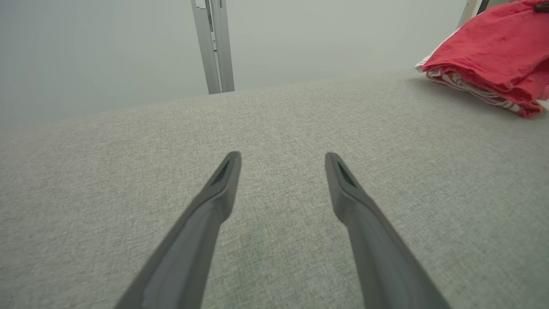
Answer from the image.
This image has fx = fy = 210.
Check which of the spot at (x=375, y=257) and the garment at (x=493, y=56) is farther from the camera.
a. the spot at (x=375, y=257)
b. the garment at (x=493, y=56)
b. the garment at (x=493, y=56)

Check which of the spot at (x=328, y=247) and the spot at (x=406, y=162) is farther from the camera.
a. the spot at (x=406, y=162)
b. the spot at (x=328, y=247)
a. the spot at (x=406, y=162)

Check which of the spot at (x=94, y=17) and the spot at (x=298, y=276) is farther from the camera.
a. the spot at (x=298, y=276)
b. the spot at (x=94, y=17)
b. the spot at (x=94, y=17)

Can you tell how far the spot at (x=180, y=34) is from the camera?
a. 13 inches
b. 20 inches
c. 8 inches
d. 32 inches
b. 20 inches

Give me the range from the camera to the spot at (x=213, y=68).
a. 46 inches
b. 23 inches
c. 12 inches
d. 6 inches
b. 23 inches

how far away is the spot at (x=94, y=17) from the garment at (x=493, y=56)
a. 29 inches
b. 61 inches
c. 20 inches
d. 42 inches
a. 29 inches

